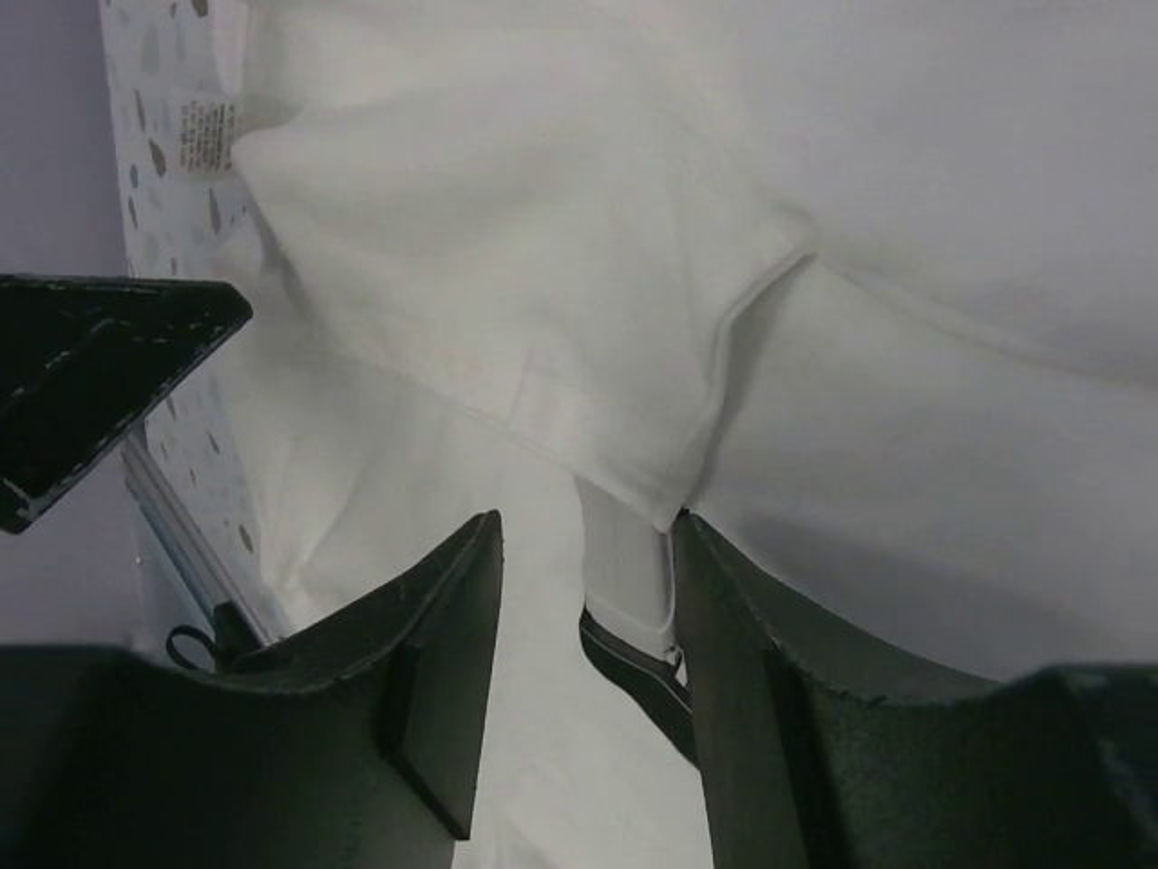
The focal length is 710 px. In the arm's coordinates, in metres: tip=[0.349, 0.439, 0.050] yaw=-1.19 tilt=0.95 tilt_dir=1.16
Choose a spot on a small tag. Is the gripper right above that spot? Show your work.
Small tag: at (207, 118)
Spot straight below the gripper: (681, 495)
Offset right in the image: about -0.166 m
Offset up in the image: about 0.100 m
Image right, in the arm's axes = (cos(yaw), sin(yaw)) = (cos(-1.19), sin(-1.19)) = (0.372, -0.928)
Image up, in the arm's axes = (-sin(yaw), cos(yaw)) = (0.928, 0.372)
Move = offset right * image right + offset up * image up = -0.166 * (0.372, -0.928) + 0.100 * (0.928, 0.372) = (0.031, 0.191) m
Goal = tip + move = (0.349, 0.439) + (0.031, 0.191) = (0.380, 0.630) m
Distance to move = sqrt(0.031^2 + 0.191^2) = 0.193 m
Lined up (within 0.02 m)? 0.193 >= 0.02, so no
